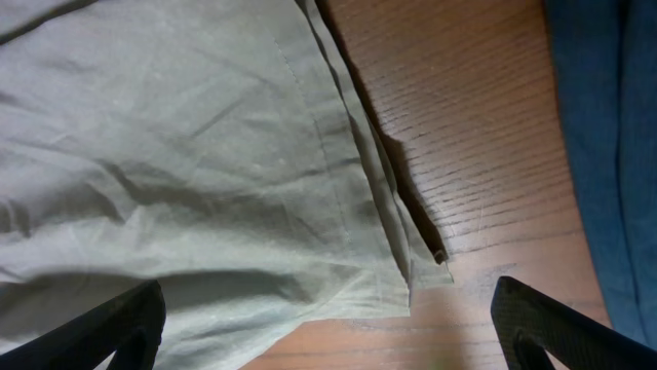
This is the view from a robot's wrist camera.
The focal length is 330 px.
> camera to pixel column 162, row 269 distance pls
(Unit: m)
0.250
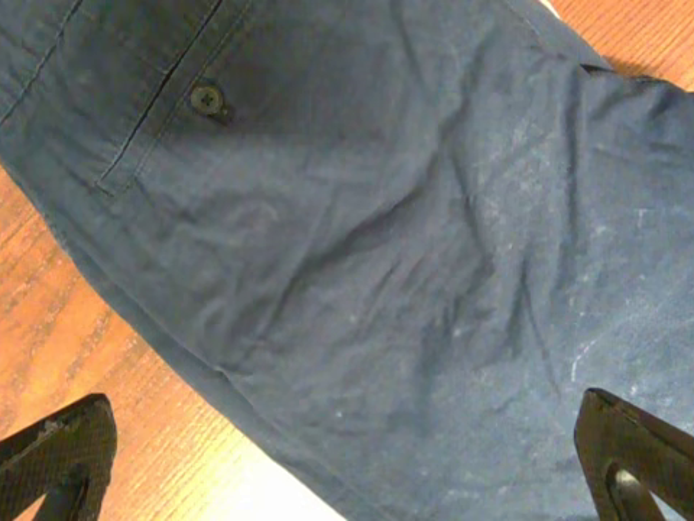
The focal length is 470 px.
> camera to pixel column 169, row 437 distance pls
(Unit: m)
0.258
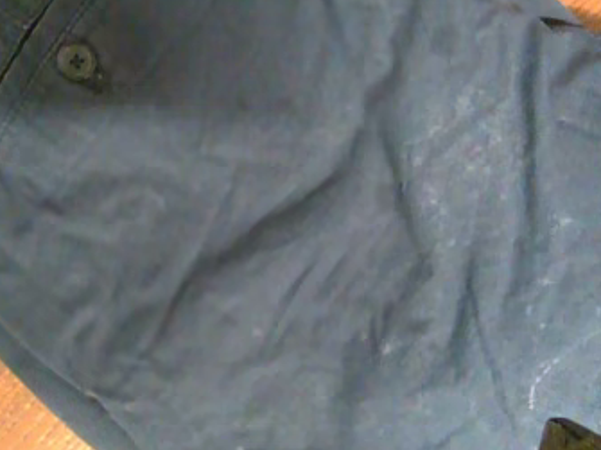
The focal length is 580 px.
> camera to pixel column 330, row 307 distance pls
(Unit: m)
0.251
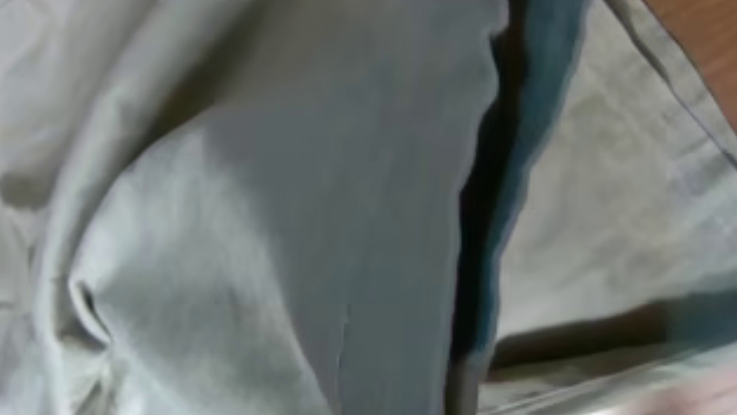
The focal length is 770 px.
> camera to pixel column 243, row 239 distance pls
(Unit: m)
0.322
